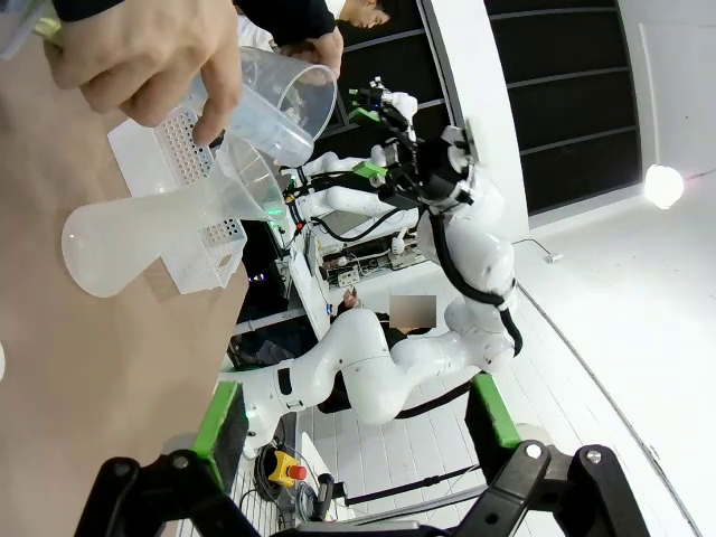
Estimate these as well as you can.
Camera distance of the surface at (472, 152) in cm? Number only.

52.4

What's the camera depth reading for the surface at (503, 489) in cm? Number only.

8.4

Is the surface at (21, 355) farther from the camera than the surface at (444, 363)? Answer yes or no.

No.

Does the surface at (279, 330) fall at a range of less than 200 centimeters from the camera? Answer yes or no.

No.

